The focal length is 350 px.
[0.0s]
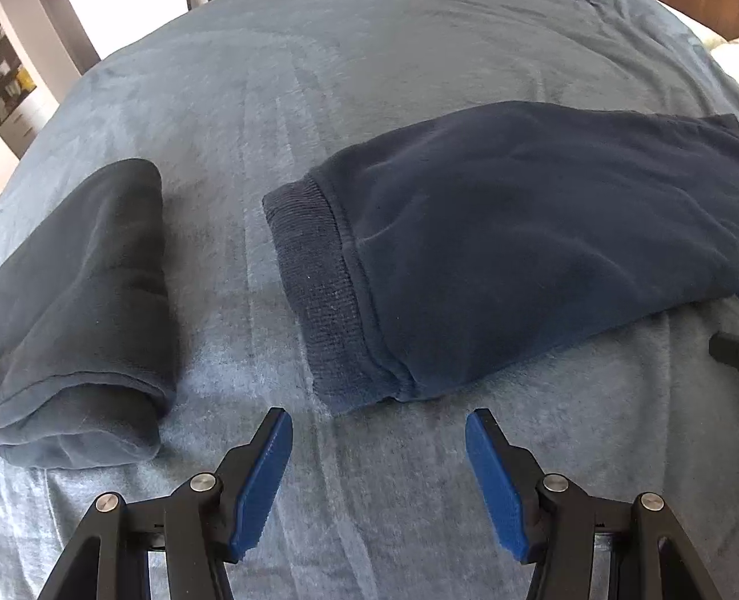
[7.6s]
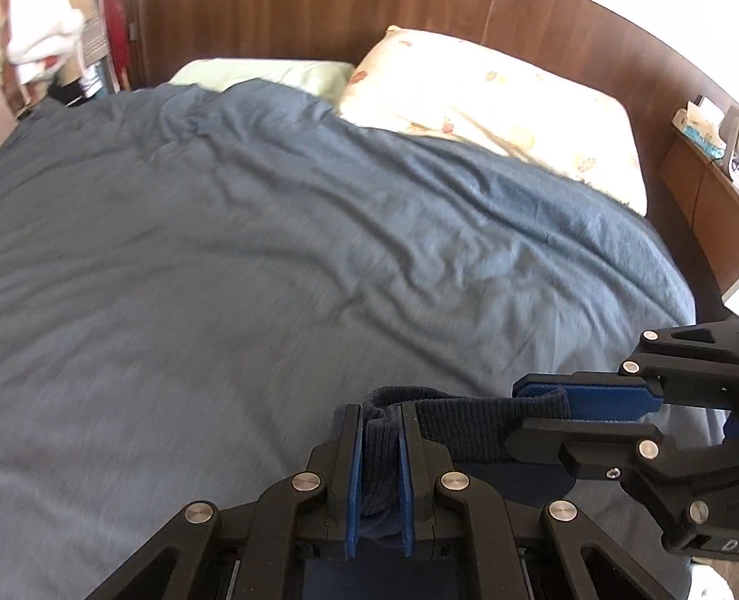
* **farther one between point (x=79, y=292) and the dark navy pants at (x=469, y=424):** point (x=79, y=292)
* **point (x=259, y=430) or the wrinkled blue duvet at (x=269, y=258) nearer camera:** point (x=259, y=430)
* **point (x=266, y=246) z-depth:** 40.9 cm
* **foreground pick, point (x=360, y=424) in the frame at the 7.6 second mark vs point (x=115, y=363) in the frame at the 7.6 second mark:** point (x=360, y=424) in the frame at the 7.6 second mark
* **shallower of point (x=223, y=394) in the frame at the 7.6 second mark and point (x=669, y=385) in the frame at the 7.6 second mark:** point (x=669, y=385) in the frame at the 7.6 second mark
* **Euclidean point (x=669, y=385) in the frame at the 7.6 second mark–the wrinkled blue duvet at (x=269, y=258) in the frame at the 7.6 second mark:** 39.2 cm
